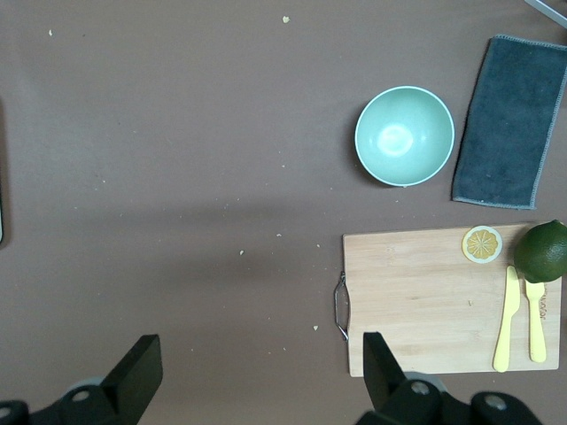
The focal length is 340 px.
closest between point (500, 403) and the lemon slice at (483, 244) ... point (500, 403)
depth reading for point (16, 163) ... 54.6 cm
point (469, 320) distance from viewpoint ... 53.2 cm
lens-to-point (236, 120) distance ... 52.0 cm
the lemon slice at (483, 244) → point (285, 76) length ... 38.9 cm
camera-to-point (391, 124) distance ... 49.9 cm
point (39, 312) observed depth ... 58.0 cm
distance from camera to point (285, 76) ... 50.8 cm
